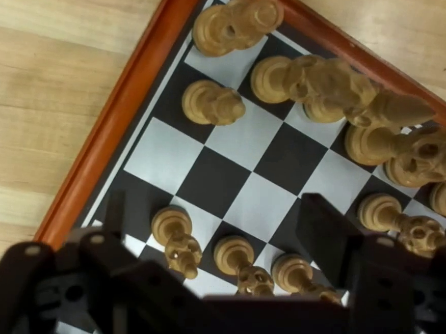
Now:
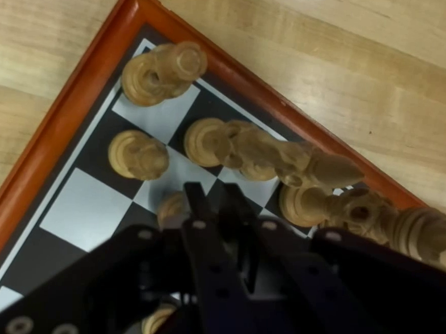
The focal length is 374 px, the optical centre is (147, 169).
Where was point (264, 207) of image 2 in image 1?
[329, 148]
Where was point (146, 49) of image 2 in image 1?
[215, 0]
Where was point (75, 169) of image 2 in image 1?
[152, 118]
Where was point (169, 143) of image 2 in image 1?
[238, 90]
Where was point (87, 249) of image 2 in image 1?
[165, 189]
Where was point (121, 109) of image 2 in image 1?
[193, 61]
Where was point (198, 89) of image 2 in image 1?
[266, 36]
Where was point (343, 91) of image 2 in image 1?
[417, 28]
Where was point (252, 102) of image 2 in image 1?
[319, 45]
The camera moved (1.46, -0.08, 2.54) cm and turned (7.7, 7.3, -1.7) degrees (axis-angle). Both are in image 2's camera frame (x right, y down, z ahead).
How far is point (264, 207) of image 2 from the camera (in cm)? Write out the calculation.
Match in image 1: (329, 148)
Lens distortion: small
Without the rotation = (329, 148) rotated by (-7.7, -7.3, 1.7) degrees = (273, 203)
Shift in x = 273 - 264 = 9 px, too small to triangulate
Estimated depth ≈ 24.6 cm
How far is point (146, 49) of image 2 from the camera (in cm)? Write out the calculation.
Match in image 1: (215, 0)
Lens distortion: small
Without the rotation = (215, 0) rotated by (-7.7, -7.3, 1.7) degrees = (168, 61)
Shift in x = 168 - 146 = 22 px
Pixels from centre = 168 - 147 = 21 px
Depth = (focal length * move right - pixels from centre * move ahead) / shift = (374 * 1.46 - 21 * 2.54) / 22 = (546.04 - 53.34) / 22 = 492.7 / 22 = 22.4 cm
